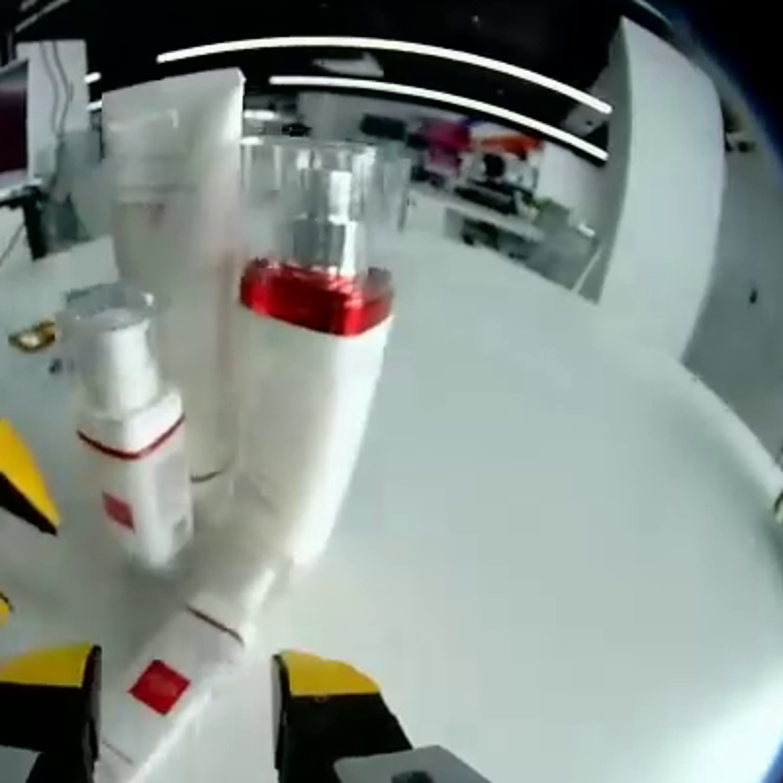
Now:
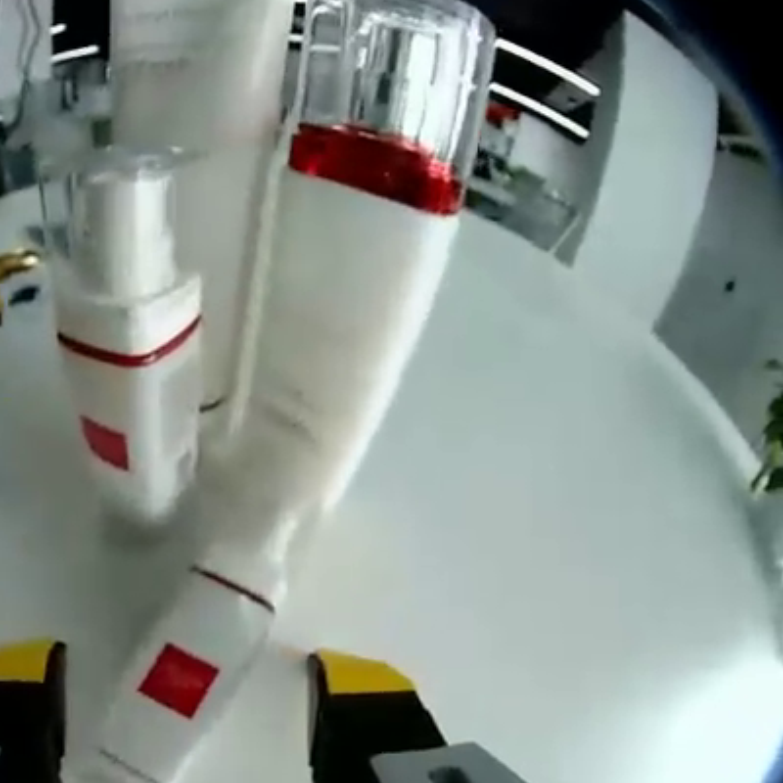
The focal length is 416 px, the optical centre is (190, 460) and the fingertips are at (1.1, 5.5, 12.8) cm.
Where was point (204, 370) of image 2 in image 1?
[193, 454]
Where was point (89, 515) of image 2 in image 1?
[113, 560]
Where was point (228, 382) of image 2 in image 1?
[220, 457]
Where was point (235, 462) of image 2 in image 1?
[224, 524]
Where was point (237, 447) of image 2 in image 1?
[226, 511]
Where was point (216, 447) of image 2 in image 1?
[211, 510]
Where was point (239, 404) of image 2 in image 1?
[231, 474]
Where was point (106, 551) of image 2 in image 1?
[129, 587]
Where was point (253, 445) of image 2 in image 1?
[237, 511]
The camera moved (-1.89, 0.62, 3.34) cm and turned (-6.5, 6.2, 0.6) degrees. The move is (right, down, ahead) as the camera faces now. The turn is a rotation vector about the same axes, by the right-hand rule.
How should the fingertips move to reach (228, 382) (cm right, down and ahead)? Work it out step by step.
Match in image 1: (220, 457)
Lens distortion: small
Corrected for the turn = (220, 457) rotated by (6.5, -6.2, -0.6) degrees = (175, 409)
Parallax in x = 175 - 228 = -53 px
Pixels from centre = 175 - 190 = -15 px
Depth = (focal length * move right - pixels from centre * move ahead) / parallax = (416 * (-1.89) - (-15) * 3.34) / (-53) = (-786.24 - (-50.1)) / (-53) = -736.14 / (-53) = 13.9 cm
Right of the camera = (x - centre x) * depth / focal length = (228 - 190) * 13.9 / 416 = 1.3 cm
Down from the camera = (y - centre y) * depth / focal length = (382 - 460) * 13.9 / 416 = -2.6 cm
From the fingertips = (right, down, depth) - fingertips = (1.3, -2.6, 13.9) - (1.1, 5.5, 12.8) = (0.2, -8.1, 1.1) cm
Between the fingers? no
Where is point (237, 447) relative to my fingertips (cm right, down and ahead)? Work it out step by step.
Match in image 1: (226, 511)
Lens distortion: small
Corrected for the turn = (226, 511) rotated by (6.5, -6.2, -0.6) degrees = (181, 463)
Parallax in x = 181 - 237 = -56 px
Pixels from centre = 181 - 190 = -9 px
Depth = (focal length * move right - pixels from centre * move ahead) / parallax = (416 * (-1.89) - (-9) * 3.34) / (-56) = (-786.24 - (-30.06)) / (-56) = -756.18 / (-56) = 13.5 cm
Right of the camera = (x - centre x) * depth / focal length = (237 - 190) * 13.5 / 416 = 1.5 cm
Down from the camera = (y - centre y) * depth / focal length = (447 - 460) * 13.5 / 416 = -0.4 cm
From the fingertips = (right, down, depth) - fingertips = (1.5, -0.4, 13.5) - (1.1, 5.5, 12.8) = (0.4, -5.9, 0.7) cm
Between the fingers? no
